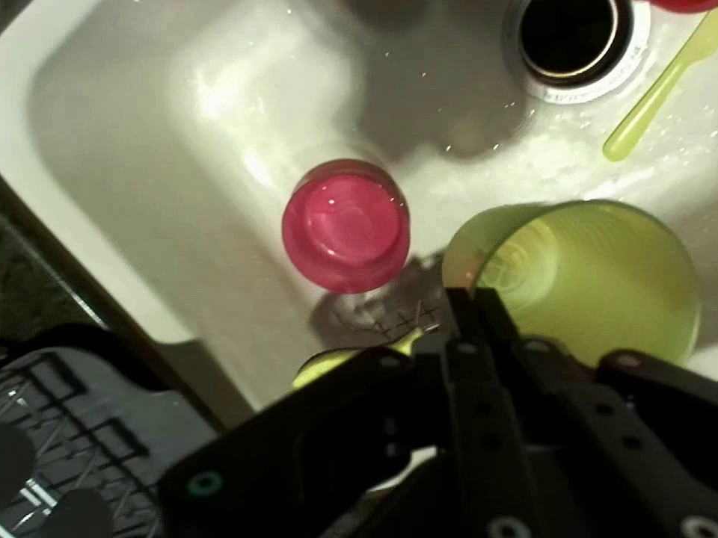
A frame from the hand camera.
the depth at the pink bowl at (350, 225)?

Around 544 millimeters.

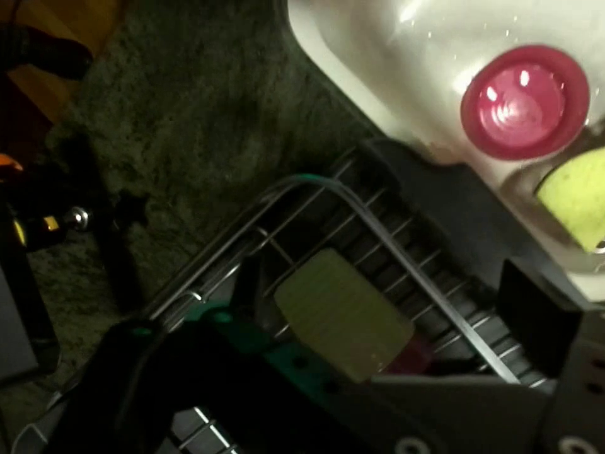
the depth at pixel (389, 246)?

Around 286 millimeters.

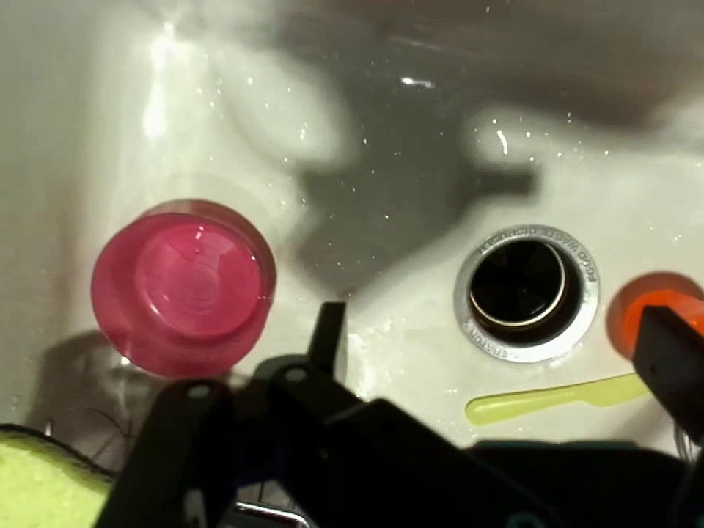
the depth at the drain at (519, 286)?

Around 423 millimeters.

